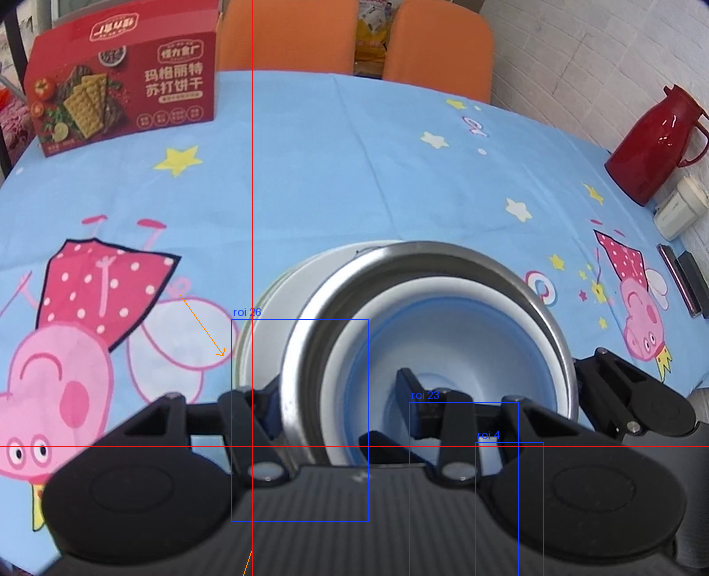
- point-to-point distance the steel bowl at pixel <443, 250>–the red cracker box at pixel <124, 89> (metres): 0.348
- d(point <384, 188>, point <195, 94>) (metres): 0.228
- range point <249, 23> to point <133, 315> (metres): 0.836
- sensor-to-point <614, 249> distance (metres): 0.372
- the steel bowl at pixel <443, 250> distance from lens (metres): 0.152
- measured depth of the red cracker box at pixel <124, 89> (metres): 0.219
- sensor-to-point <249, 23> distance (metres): 0.591
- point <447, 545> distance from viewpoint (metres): 0.041
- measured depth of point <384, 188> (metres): 0.299
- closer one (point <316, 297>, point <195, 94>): point <316, 297>
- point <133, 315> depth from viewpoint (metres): 0.177
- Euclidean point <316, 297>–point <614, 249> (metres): 0.455
